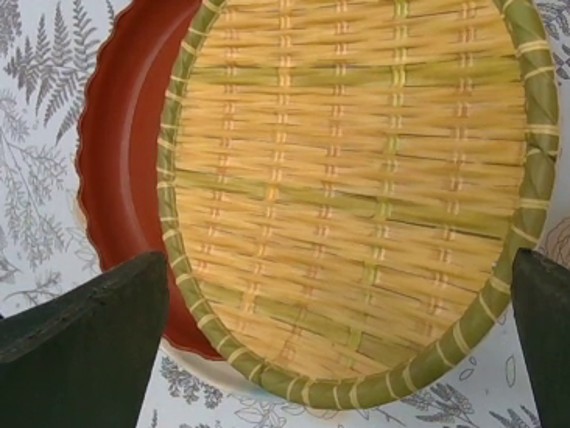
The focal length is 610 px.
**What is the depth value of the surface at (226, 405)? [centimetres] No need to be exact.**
approx. 33 cm

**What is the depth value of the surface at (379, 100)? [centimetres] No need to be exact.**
approx. 20 cm

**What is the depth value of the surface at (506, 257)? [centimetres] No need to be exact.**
approx. 16 cm

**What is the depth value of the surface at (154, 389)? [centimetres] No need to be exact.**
approx. 36 cm

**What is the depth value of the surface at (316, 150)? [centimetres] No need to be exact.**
approx. 23 cm

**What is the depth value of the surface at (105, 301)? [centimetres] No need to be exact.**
approx. 11 cm

